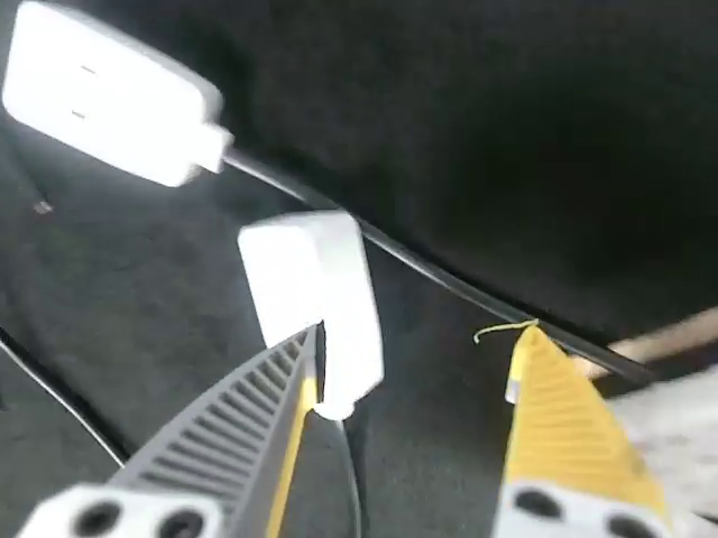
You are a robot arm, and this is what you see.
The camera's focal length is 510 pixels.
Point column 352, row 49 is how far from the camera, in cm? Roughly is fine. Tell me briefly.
The camera is separated from point column 352, row 49 by 15 centimeters.

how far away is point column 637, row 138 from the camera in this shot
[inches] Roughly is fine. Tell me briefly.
From where the picture was taken, point column 637, row 138 is about 5 inches away.

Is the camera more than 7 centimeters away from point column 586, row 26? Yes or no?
yes

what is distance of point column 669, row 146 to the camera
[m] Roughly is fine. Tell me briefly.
Along the camera's viewing axis, point column 669, row 146 is 0.14 meters out.

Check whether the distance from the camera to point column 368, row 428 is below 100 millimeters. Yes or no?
no

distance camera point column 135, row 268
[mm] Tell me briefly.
In this image, the depth of point column 135, row 268 is roughly 195 millimeters.

